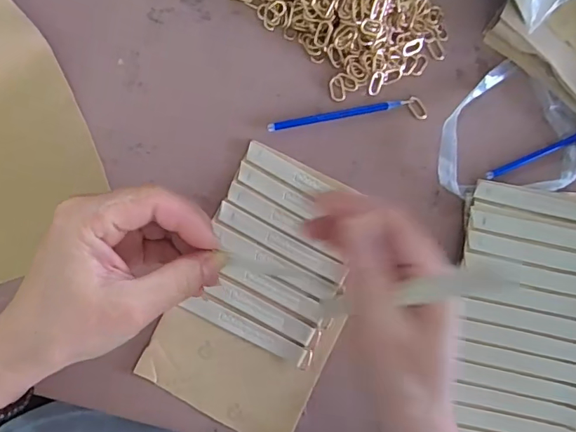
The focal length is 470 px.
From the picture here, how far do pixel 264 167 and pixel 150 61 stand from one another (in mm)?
106

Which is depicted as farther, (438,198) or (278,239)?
(438,198)

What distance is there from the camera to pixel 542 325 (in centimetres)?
35.9

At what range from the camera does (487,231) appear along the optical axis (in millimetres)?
353

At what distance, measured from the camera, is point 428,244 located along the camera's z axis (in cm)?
23.7

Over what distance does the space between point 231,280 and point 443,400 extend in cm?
15.1

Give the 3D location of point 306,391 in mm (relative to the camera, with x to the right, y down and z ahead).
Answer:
(12, 125, 331)

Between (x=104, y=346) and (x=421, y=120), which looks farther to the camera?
(x=421, y=120)

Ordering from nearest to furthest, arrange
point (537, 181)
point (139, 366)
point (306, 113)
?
point (139, 366) → point (306, 113) → point (537, 181)

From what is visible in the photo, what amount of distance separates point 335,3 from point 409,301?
0.691 ft

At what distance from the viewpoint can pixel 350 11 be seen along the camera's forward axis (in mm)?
330

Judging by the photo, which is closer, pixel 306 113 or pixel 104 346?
pixel 104 346

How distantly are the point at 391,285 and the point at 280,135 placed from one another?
0.146 m

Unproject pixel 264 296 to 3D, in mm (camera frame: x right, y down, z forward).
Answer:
(-17, 57, 329)

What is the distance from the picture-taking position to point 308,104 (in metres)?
0.341

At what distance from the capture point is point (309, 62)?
13.50 inches

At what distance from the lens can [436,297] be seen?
0.233 m

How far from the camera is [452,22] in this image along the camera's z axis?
0.372 metres

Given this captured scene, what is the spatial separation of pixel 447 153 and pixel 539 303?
128 mm

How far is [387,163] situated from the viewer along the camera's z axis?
14.04 inches

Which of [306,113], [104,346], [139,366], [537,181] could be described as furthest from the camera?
[537,181]

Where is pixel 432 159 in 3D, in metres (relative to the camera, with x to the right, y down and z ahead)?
(0.105, -0.041, 0.360)

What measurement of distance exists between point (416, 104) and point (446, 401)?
0.213 m
